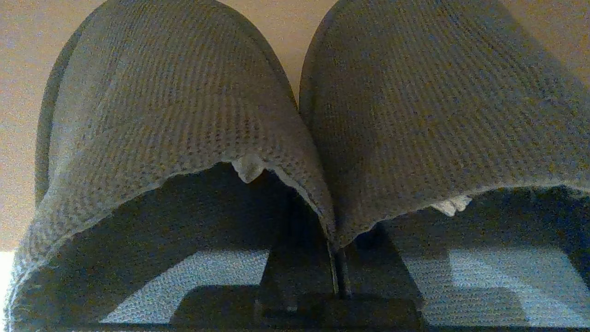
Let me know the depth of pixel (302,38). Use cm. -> 19cm
